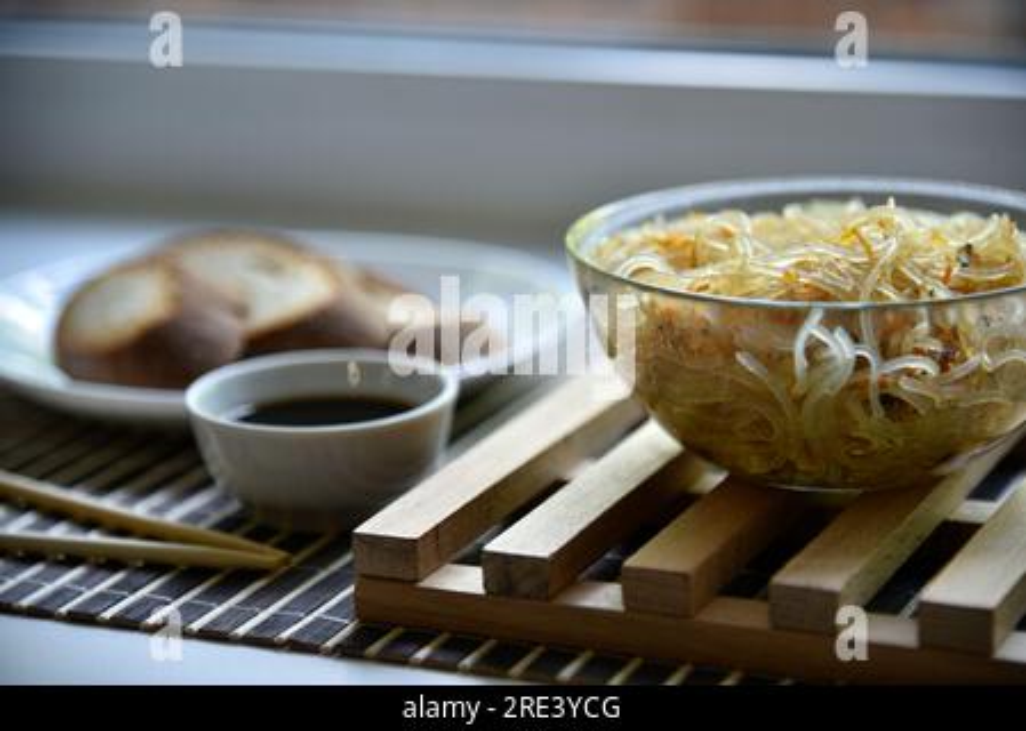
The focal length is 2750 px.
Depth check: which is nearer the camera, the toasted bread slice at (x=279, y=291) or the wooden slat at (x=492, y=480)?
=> the wooden slat
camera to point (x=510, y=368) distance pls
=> roughly 91.9 cm
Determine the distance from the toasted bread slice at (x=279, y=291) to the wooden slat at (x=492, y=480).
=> roughly 17.6 cm
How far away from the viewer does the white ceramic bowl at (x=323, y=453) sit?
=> roughly 82.8 cm
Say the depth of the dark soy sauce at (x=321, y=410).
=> roughly 87.4 cm
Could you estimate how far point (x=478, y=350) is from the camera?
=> roughly 95.0 cm
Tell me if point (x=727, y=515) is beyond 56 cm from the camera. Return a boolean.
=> true
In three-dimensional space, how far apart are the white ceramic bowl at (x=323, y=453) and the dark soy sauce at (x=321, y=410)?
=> roughly 4.7 cm
